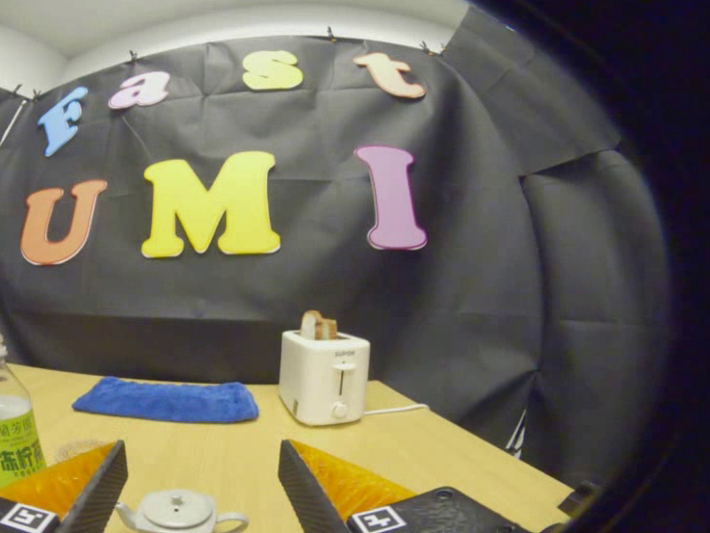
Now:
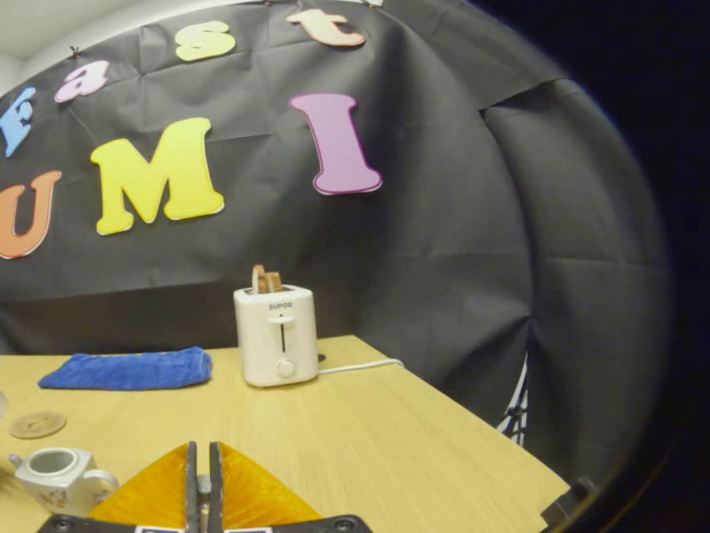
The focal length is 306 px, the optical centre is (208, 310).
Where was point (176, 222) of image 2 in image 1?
[229, 255]
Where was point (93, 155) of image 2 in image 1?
[147, 172]
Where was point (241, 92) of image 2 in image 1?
[304, 131]
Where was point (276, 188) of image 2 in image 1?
[331, 236]
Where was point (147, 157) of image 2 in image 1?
[206, 184]
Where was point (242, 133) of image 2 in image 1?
[303, 175]
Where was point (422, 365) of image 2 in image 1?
[440, 410]
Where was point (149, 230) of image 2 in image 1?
[199, 260]
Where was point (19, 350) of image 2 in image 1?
[34, 362]
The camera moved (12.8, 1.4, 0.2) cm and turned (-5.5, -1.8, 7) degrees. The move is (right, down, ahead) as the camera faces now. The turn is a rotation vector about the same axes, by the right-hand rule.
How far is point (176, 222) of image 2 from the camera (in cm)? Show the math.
Match in image 1: (229, 255)
Lens distortion: too large to triangulate
Estimated depth ~ 71.2 cm
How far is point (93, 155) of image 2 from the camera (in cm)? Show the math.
Match in image 1: (147, 172)
Lens distortion: too large to triangulate
Estimated depth ~ 76.3 cm
